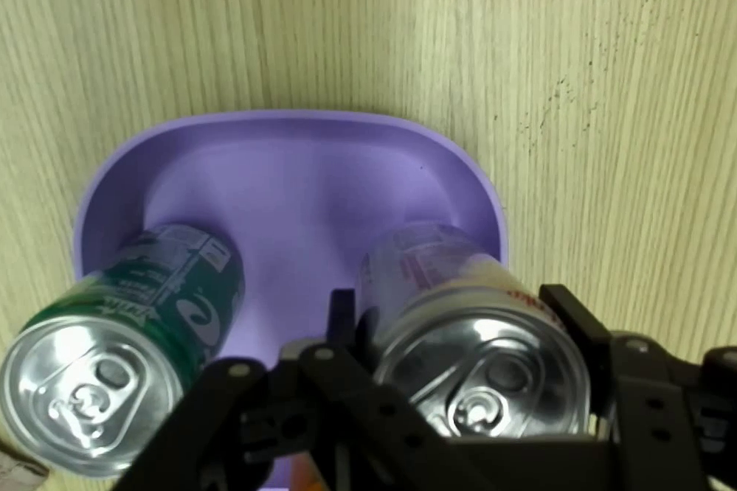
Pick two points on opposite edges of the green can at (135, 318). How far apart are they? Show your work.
Real size: about 10.3 cm
Edge pixels: (33, 453), (202, 231)
Apparent size = sqrt((202 - 33)^2 + (453 - 231)^2) = 279 px
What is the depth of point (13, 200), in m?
0.243
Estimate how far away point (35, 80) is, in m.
0.227
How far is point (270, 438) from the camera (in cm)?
11.6
